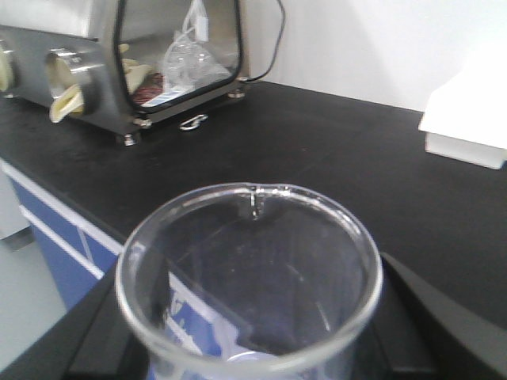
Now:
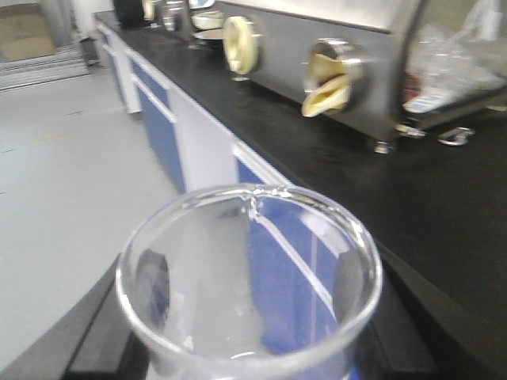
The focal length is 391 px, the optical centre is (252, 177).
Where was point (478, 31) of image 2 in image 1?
[195, 33]
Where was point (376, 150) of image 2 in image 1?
[126, 143]
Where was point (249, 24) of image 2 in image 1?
[0, 42]
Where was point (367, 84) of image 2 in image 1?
[97, 87]
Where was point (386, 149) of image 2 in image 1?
[132, 141]
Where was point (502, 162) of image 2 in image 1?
[221, 138]
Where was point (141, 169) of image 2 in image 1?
out of view
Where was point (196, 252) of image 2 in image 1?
out of view
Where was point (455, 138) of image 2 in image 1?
[192, 124]
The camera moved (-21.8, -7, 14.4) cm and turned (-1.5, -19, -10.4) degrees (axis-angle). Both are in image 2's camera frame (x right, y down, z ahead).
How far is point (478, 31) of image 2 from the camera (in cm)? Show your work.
In image 1: (195, 33)
Lens distortion: small
Without the rotation = (195, 33) rotated by (1.5, 19, 10.4) degrees = (354, 22)
Shift in x = 354 - 478 = -124 px
Pixels from centre = 354 - 252 = 102 px
Depth = (focal length · move right - pixels from centre · move ahead) / shift = (391 · (-21.8) - 102 · 14.4) / (-124) = (-8523.8 - 1468.8) / (-124) = -9992.6 / (-124) = 80.6 cm
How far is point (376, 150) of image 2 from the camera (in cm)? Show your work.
In image 1: (126, 143)
Lens distortion: small
Without the rotation = (126, 143) rotated by (1.5, 19, 10.4) degrees = (268, 125)
Shift in x = 268 - 376 = -108 px
Pixels from centre = 268 - 252 = 16 px
Depth = (focal length · move right - pixels from centre · move ahead) / shift = (391 · (-21.8) - 16 · 14.4) / (-108) = (-8523.8 - 230.4) / (-108) = -8754.2 / (-108) = 81.1 cm
